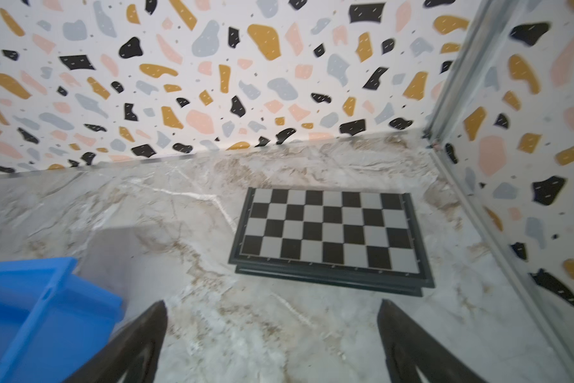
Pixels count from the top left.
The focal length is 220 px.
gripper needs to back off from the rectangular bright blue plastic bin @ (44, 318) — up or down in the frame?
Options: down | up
up
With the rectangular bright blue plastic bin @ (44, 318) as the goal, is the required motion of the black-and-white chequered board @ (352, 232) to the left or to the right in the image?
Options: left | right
left
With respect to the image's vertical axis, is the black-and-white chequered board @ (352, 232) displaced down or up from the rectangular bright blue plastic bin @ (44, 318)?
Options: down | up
up
